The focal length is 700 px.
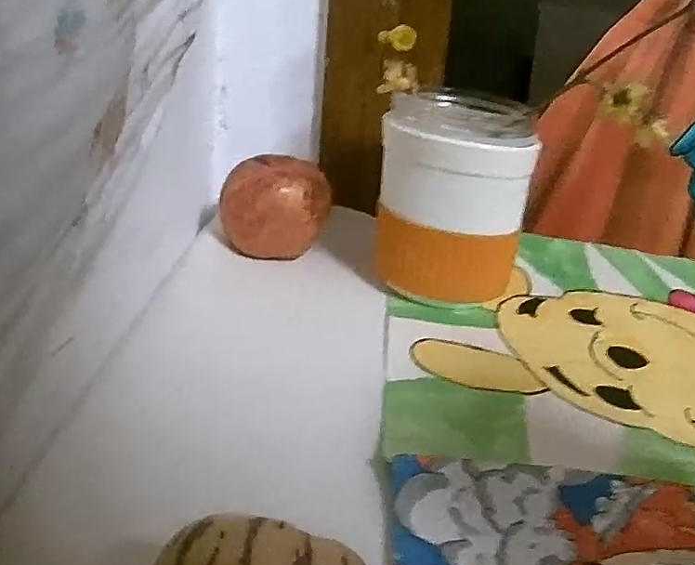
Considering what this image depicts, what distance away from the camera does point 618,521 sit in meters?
0.222

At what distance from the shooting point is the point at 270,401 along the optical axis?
0.883 ft

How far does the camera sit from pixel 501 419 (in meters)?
0.277

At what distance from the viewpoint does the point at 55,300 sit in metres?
0.171

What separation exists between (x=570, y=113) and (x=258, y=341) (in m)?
0.467

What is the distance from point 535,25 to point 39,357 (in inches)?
21.97

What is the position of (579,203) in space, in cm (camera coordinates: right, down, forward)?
(23.8, -8.9, 68.3)

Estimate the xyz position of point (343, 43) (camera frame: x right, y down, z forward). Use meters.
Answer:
(0.001, -0.153, 0.420)

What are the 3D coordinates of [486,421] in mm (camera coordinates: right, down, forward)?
(57, 55, 274)

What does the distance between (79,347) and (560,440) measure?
19.7cm

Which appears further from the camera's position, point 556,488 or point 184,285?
point 184,285

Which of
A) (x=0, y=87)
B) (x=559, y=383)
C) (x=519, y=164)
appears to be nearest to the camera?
(x=0, y=87)

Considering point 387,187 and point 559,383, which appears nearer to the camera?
point 559,383

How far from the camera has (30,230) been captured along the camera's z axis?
0.154 metres

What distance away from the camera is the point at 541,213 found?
2.269 ft

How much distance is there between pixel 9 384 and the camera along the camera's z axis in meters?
0.149

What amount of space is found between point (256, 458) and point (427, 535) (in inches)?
2.64

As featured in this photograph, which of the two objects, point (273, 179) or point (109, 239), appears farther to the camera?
point (273, 179)

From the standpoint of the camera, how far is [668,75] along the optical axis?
61.8 centimetres

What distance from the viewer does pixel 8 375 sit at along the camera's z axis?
5.84 inches

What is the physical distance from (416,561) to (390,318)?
0.552 ft

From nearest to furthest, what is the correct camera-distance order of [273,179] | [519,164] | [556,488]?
1. [556,488]
2. [519,164]
3. [273,179]

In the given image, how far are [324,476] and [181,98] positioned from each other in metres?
0.231
